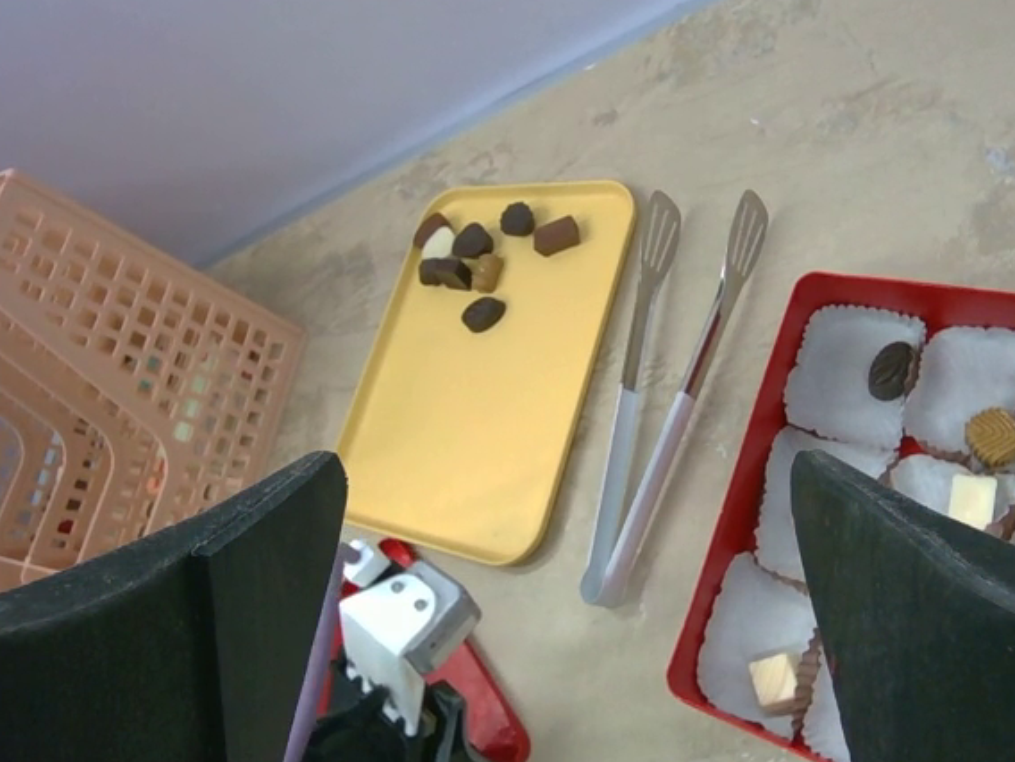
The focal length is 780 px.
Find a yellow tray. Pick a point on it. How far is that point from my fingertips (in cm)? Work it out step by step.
Where the fingertips would meet: pixel (565, 466), depth ~ 15.0 cm
Yellow tray: pixel (467, 399), depth ~ 61.2 cm
Forward = object depth - fingertip depth = 61.2 - 15.0 = 46.2 cm
Right of the fingertips ~ -8.2 cm
Down from the fingertips ~ -0.5 cm
Distance = sqrt(forward**2 + right**2 + down**2) = sqrt(46.2**2 + (-8.2)**2 + (-0.5)**2) = 46.9 cm
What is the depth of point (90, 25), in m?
0.65
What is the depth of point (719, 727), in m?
0.44
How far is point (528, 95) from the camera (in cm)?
71.6
